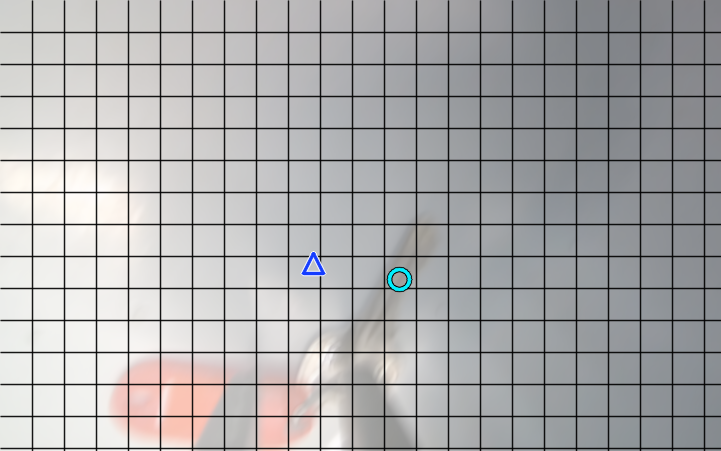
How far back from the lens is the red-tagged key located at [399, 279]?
~10.0 cm
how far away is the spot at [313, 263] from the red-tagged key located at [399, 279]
~2.1 cm
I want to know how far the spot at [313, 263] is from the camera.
~9.3 cm
